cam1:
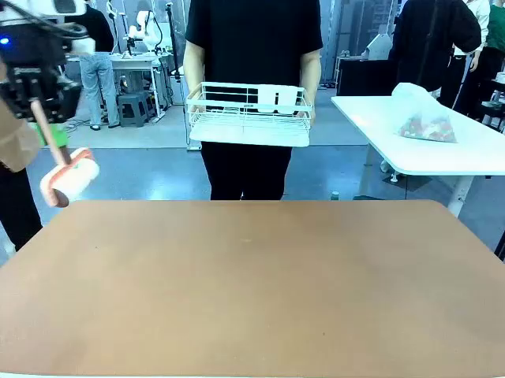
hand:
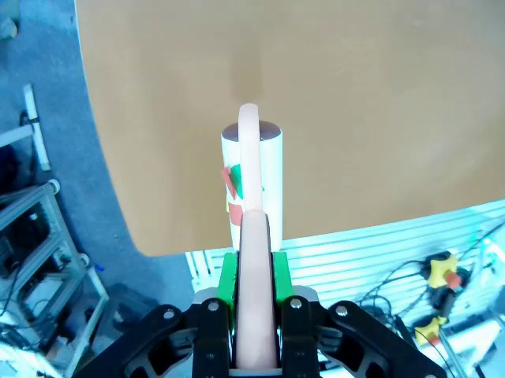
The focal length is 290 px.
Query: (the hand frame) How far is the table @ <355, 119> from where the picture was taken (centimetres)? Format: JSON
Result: {"result_cm": 44.0}
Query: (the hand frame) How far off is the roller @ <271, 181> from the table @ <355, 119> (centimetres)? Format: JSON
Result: {"result_cm": 31.8}
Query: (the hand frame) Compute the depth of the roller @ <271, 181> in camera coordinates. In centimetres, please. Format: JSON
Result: {"result_cm": 18.8}
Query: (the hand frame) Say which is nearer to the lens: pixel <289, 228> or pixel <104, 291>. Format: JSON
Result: {"result": "pixel <289, 228>"}
